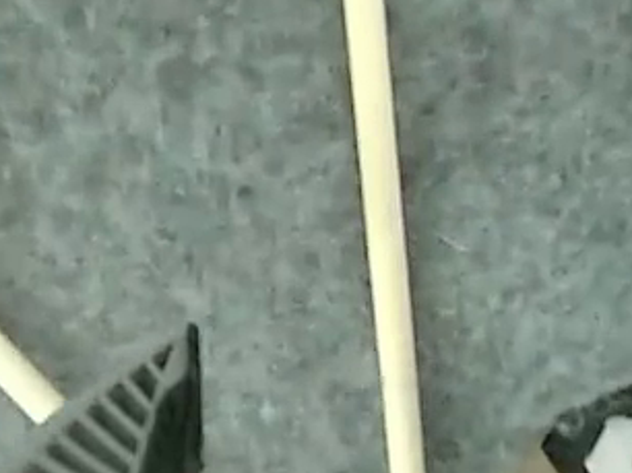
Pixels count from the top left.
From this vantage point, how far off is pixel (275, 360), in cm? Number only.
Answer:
15.0
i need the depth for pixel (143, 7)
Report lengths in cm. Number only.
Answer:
13.3
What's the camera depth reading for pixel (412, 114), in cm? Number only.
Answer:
14.0
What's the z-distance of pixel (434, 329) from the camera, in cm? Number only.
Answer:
15.0
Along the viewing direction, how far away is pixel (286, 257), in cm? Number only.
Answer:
14.5
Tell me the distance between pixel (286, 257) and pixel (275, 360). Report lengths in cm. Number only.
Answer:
1.7
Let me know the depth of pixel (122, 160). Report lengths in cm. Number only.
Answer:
13.9
